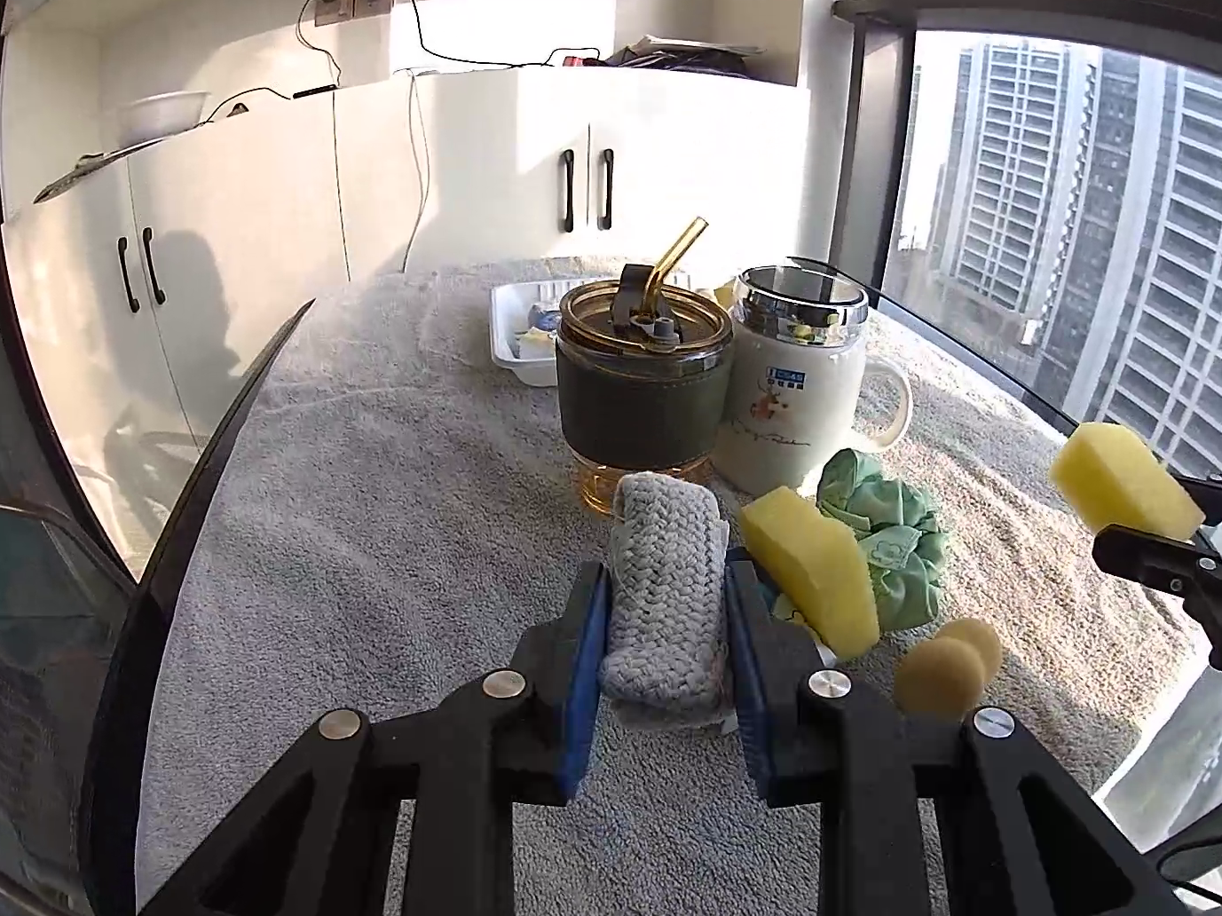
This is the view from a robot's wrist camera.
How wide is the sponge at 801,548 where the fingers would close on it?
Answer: 3.4cm.
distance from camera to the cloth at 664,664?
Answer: 9.5cm.
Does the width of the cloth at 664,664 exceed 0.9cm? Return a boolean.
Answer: True
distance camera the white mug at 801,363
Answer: 27.5cm.
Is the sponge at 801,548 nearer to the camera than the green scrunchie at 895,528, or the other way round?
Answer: The sponge.
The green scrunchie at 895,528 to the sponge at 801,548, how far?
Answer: 6.4cm.
